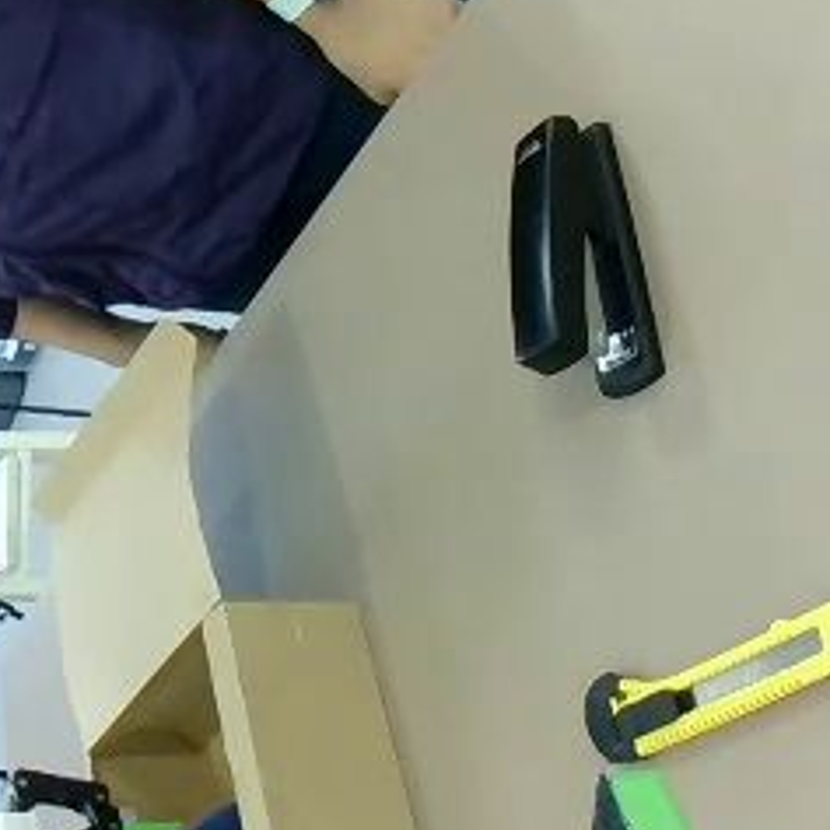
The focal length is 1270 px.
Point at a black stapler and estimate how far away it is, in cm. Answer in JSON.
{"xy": [583, 253], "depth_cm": 50.6}
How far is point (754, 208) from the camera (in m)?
0.453
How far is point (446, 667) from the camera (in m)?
0.619
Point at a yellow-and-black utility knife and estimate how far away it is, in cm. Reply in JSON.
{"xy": [730, 681], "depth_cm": 44.4}
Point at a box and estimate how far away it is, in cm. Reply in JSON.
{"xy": [320, 793], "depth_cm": 62.4}
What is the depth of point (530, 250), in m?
0.505
